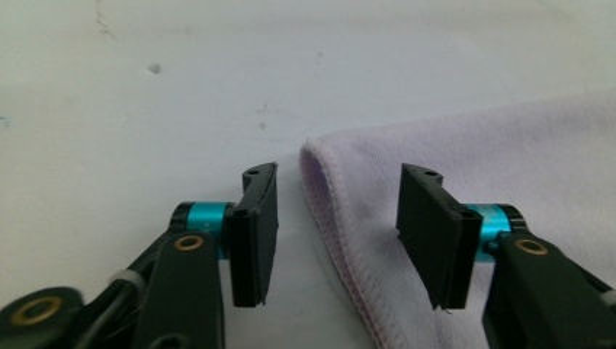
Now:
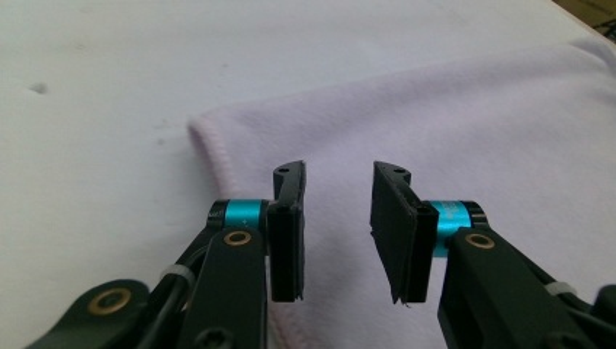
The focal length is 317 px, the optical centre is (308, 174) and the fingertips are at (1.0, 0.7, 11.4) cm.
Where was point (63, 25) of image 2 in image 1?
[173, 10]
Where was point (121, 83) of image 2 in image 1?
[225, 67]
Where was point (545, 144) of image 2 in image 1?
out of view
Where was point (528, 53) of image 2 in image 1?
out of view
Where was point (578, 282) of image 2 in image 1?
out of view
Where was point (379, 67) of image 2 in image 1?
[476, 65]
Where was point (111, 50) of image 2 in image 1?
[215, 35]
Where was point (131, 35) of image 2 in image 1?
[233, 21]
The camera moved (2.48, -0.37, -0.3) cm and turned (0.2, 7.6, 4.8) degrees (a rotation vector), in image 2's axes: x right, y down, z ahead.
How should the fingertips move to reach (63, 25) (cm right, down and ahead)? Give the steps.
Same point in image 1: (173, 10)
Lens distortion: small
Corrected for the turn = (173, 10) rotated by (-0.2, -7.6, -4.8) degrees = (106, 14)
Shift in x = 106 - 63 = 43 px
Pixels from centre = 106 - 308 = -202 px
Depth = (focal length * move right - pixels from centre * move ahead) / shift = (317 * 2.48 - (-202) * (-0.3)) / 43 = (786.16 - 60.6) / 43 = 725.56 / 43 = 16.9 cm
Right of the camera: about -13.2 cm
Down from the camera: about -8.1 cm
From the fingertips = (right, down, depth) - fingertips = (-13.2, -8.1, 16.9) - (1.0, 0.7, 11.4) = (-14.2, -8.8, 5.5) cm
Between the fingers? no
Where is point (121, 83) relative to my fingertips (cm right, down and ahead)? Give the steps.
Same point in image 1: (225, 67)
Lens distortion: small
Corrected for the turn = (225, 67) rotated by (-0.2, -7.6, -4.8) degrees = (169, 73)
Shift in x = 169 - 121 = 48 px
Pixels from centre = 169 - 308 = -139 px
Depth = (focal length * move right - pixels from centre * move ahead) / shift = (317 * 2.48 - (-139) * (-0.3)) / 48 = (786.16 - 41.7) / 48 = 744.46 / 48 = 15.5 cm
Right of the camera: about -9.3 cm
Down from the camera: about -4.5 cm
From the fingertips = (right, down, depth) - fingertips = (-9.3, -4.5, 15.5) - (1.0, 0.7, 11.4) = (-10.3, -5.2, 4.1) cm
Between the fingers? no
